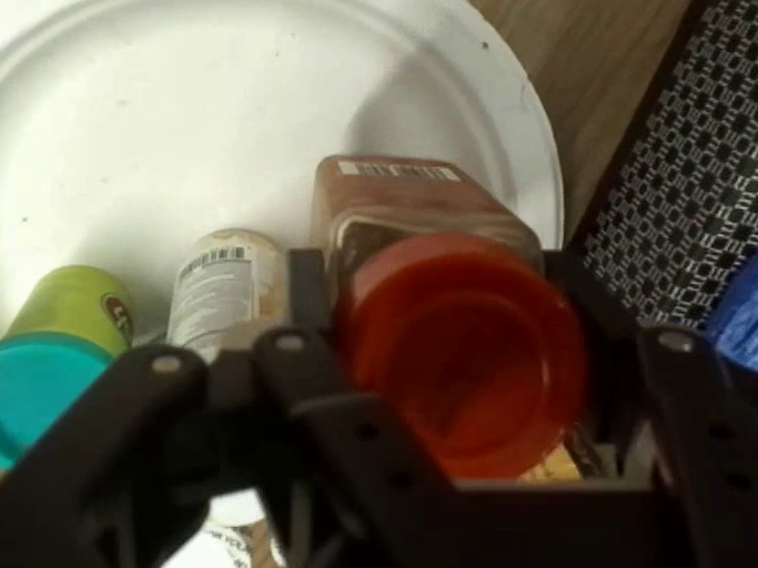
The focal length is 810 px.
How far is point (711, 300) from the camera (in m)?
0.224
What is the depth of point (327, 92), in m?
0.254
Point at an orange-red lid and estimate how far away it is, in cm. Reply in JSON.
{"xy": [456, 326], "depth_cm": 13.6}
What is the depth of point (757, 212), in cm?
21.2
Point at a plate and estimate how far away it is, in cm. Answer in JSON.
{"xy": [200, 49], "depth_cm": 24.6}
